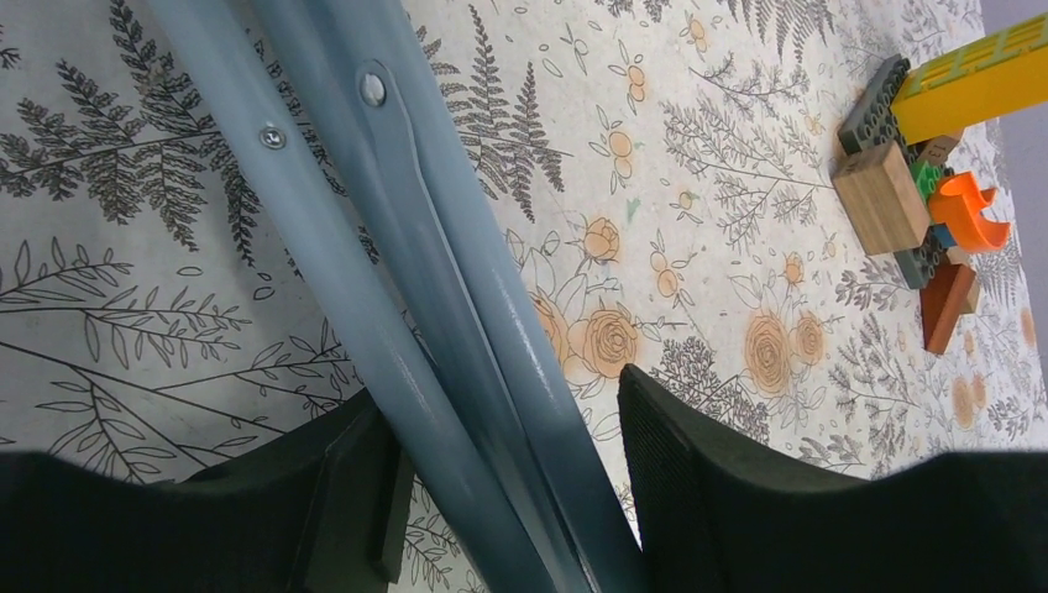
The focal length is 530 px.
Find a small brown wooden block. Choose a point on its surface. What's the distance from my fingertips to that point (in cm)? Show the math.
Where the fingertips would meet: at (518, 369), depth ≈ 14.9 cm
Small brown wooden block: at (883, 203), depth ≈ 31.3 cm
Forward = object depth - fingertip depth = 31.3 - 14.9 = 16.4 cm
Right of the fingertips ≈ 21.4 cm
Down from the fingertips ≈ -7.8 cm
Straight-line distance = √(forward² + right² + down²) = √(16.4² + 21.4² + (-7.8)²) = 28.1 cm
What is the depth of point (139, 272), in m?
0.12
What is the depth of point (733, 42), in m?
0.28
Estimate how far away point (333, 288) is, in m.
0.10
